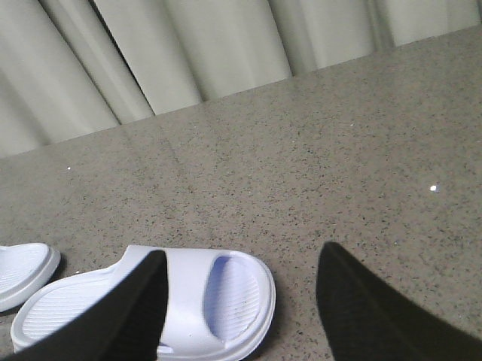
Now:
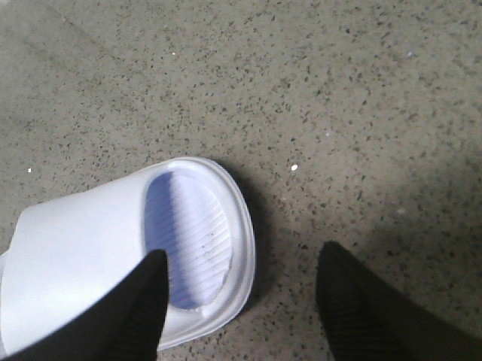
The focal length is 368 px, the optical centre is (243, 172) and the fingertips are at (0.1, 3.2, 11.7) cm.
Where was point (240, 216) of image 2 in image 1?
[269, 294]
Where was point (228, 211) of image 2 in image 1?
[262, 290]
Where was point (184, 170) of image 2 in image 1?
[240, 258]
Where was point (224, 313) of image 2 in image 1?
[240, 351]
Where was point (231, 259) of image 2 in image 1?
[255, 317]
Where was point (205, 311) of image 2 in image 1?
[227, 344]
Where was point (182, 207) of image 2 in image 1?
[229, 282]
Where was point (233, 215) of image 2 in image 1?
[265, 293]
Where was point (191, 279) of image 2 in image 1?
[222, 325]
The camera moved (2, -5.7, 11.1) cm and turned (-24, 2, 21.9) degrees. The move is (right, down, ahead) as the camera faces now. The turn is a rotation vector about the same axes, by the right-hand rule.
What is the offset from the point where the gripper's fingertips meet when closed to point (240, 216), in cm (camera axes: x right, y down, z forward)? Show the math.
Match in image 1: (269, 294)
Lens distortion: small
With the camera's turn undone = (269, 294) rotated by (24, -2, -21.9) degrees = (268, 124)
Disparity in y = 124 - 216 = -92 px
Pixels from centre = 124 - 172 = -48 px
Depth = (focal length * move down - pixels from centre * move ahead) / disparity = (368 * (-5.7) - (-48) * 11.1) / (-92) = (-2097.6 - (-532.8)) / (-92) = -1564.8 / (-92) = 17.0 cm
Right of the camera = (x - centre x) * depth / focal length = (240 - 243) * 17.0 / 368 = -0.1 cm
Down from the camera = (y - centre y) * depth / focal length = (216 - 172) * 17.0 / 368 = 2.0 cm
From the fingertips = (right, down, depth) - fingertips = (-0.1, 2.0, 17.0) - (0.1, 3.2, 11.7) = (-0.2, -1.2, 5.3) cm
Between the fingers? no
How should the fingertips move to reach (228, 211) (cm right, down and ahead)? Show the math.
Match in image 1: (262, 290)
Lens distortion: small
With the camera's turn undone = (262, 290) rotated by (24, -2, -21.9) degrees = (261, 123)
Disparity in y = 123 - 211 = -88 px
Pixels from centre = 123 - 172 = -49 px
Depth = (focal length * move down - pixels from centre * move ahead) / disparity = (368 * (-5.7) - (-49) * 11.1) / (-88) = (-2097.6 - (-543.9)) / (-88) = -1553.7 / (-88) = 17.7 cm
Right of the camera = (x - centre x) * depth / focal length = (228 - 243) * 17.7 / 368 = -0.7 cm
Down from the camera = (y - centre y) * depth / focal length = (211 - 172) * 17.7 / 368 = 1.9 cm
From the fingertips = (right, down, depth) - fingertips = (-0.7, 1.9, 17.7) - (0.1, 3.2, 11.7) = (-0.8, -1.3, 6.0) cm
Between the fingers? no
